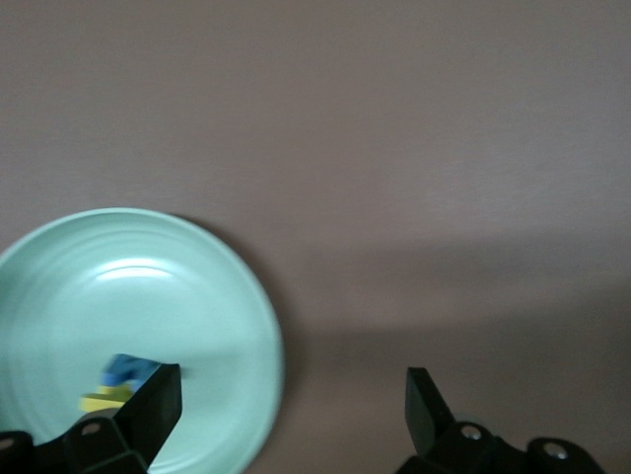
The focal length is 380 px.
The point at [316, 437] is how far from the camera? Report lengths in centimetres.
27.1 centimetres.
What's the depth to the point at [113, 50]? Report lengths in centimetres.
26.1 centimetres.
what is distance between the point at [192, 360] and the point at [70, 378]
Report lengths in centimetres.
8.4 centimetres.
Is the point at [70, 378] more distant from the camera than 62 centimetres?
No.
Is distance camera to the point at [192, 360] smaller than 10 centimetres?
No.
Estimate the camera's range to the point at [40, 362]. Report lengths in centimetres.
25.6 centimetres.
